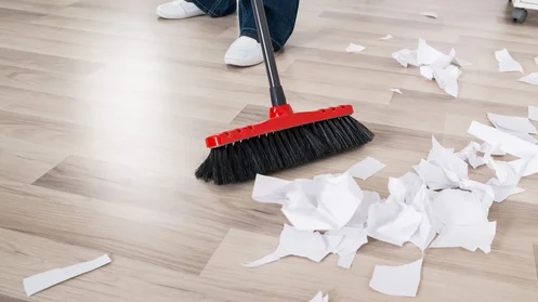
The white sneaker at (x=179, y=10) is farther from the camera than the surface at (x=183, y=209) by 0.9 m.
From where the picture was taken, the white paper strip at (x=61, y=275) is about 1.2 m away.
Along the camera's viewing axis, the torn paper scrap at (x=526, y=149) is 1.6 m out.
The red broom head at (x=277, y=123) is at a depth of 1.5 m.
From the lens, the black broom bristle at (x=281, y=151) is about 1.5 m away.
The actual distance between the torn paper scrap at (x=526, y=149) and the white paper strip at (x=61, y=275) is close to 1.0 m.
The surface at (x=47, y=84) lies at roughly 1.8 m from the camera.
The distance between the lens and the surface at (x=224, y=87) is 1.9 m.
